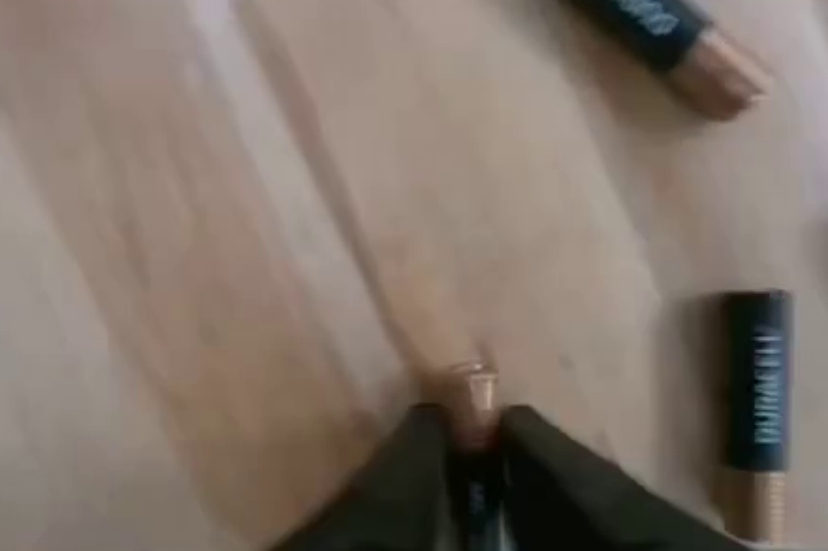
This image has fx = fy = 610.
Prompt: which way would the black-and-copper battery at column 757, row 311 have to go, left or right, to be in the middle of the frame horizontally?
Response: left

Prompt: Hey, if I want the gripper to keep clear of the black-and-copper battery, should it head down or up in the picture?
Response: down

